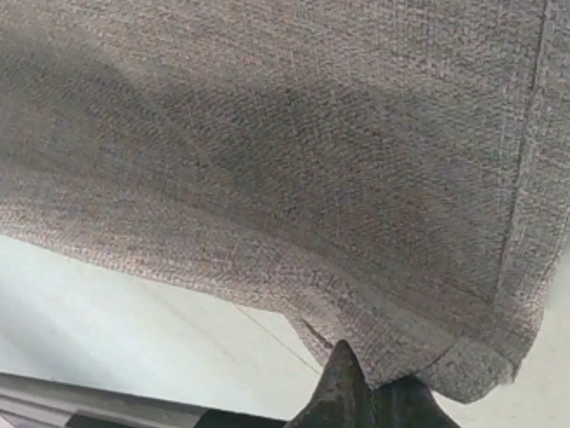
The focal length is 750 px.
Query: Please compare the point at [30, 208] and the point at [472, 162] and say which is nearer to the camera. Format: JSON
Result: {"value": "point at [472, 162]"}
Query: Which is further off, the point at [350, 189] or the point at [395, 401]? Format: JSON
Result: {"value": "point at [350, 189]"}
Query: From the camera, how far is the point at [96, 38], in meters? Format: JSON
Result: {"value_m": 0.165}
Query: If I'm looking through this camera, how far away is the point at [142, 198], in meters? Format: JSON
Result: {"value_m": 0.186}
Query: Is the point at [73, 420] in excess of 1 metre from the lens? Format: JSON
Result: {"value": false}
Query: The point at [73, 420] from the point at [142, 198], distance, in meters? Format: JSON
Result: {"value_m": 0.329}
